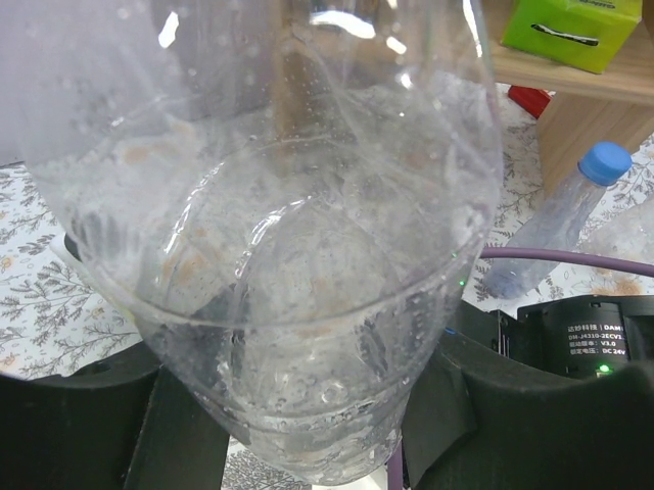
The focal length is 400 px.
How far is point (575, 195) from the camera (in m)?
0.342
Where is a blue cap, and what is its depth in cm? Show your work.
Position in the image: (605, 163)
Endpoints: (590, 178), (621, 147)
Apparent size = √((621 − 590)² + (178 − 147)²) = 44 px
Physical size ≈ 3.4 cm
Depth = focal length × physical size / apparent size = 400 × 3.4 / 44 = 30.9 cm
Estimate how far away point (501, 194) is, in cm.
56.9
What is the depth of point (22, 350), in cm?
43.2
